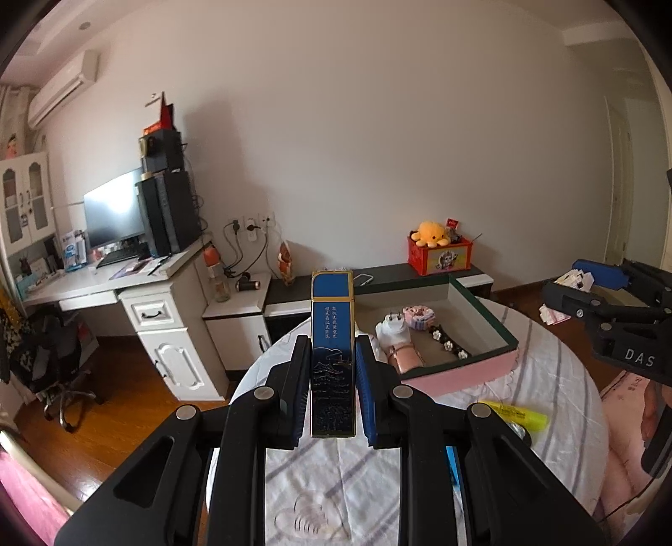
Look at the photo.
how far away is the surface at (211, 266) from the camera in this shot 1086 millimetres.
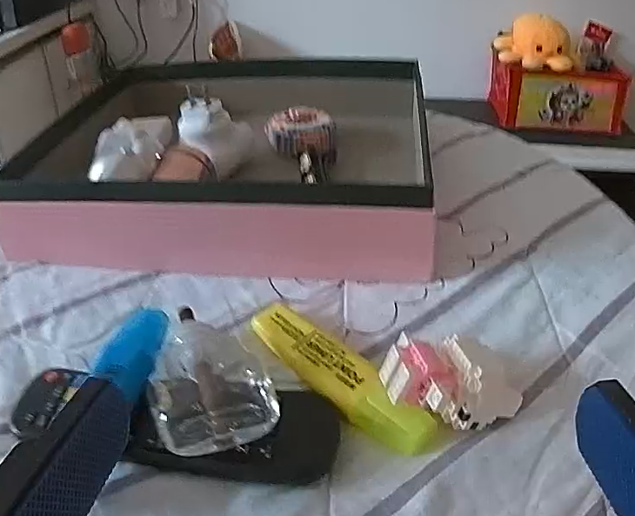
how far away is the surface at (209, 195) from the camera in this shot 275 millimetres.
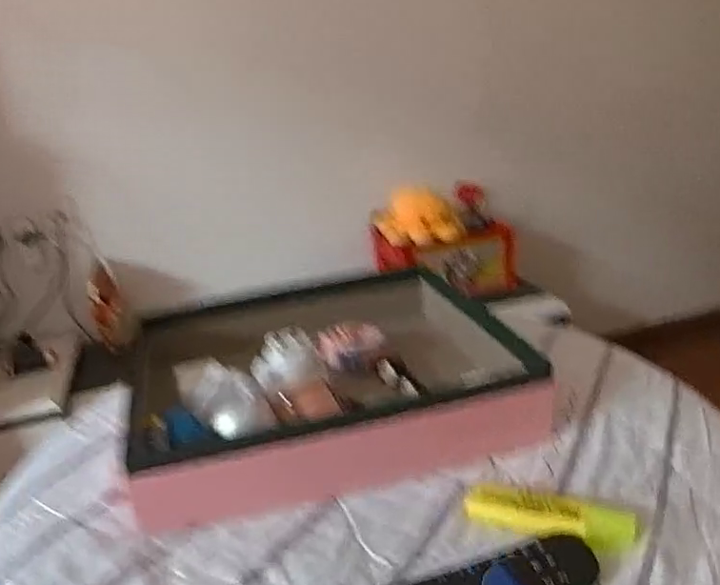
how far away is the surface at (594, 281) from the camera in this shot 1863 millimetres.
